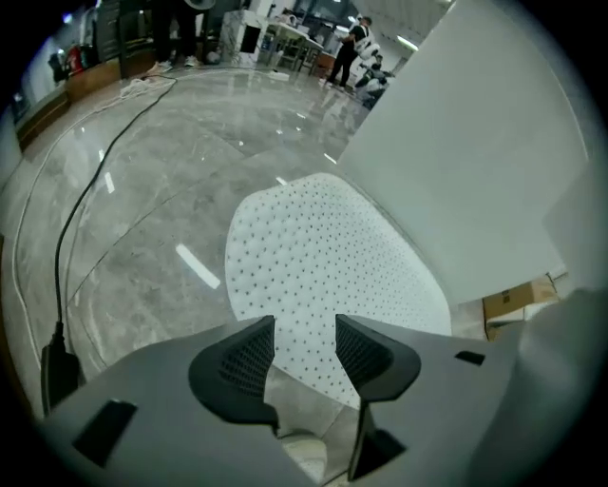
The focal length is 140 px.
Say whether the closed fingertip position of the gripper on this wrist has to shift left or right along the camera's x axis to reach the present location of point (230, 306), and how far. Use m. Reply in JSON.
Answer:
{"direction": "left", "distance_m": 0.095}

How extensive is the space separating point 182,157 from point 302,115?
507 millimetres

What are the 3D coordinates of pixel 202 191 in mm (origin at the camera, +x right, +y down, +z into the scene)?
(-160, -89, 192)

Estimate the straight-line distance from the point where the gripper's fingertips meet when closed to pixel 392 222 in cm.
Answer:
36.9

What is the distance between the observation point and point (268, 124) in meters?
0.34

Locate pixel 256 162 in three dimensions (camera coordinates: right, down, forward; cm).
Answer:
(-9.6, -17.3, 25.9)

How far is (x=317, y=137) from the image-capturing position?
411 millimetres

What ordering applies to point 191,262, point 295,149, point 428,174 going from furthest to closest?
point 295,149 > point 428,174 > point 191,262

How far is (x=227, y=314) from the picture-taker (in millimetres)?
147

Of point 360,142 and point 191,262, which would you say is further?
point 360,142

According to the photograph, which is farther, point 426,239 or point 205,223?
point 426,239

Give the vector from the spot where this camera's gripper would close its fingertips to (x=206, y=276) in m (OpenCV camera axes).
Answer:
(-0.127, -0.018, 0.044)

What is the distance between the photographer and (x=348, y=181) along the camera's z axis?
35.3 cm

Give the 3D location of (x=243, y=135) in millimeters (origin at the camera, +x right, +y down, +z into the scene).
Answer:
(-147, -273, 283)

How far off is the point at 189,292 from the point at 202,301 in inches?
0.76

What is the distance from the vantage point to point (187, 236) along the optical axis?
0.16 m

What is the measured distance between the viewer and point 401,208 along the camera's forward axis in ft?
1.08

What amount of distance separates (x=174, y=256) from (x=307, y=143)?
0.42 m

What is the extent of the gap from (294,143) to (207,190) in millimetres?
273

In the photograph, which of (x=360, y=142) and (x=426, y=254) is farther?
(x=426, y=254)

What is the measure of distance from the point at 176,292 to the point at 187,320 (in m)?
0.04

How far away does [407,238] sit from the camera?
1.184 feet

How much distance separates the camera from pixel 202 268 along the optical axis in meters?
0.15

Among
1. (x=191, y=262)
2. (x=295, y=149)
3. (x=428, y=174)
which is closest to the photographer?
(x=191, y=262)

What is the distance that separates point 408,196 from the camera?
0.978 feet

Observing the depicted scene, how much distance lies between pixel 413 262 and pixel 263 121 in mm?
585
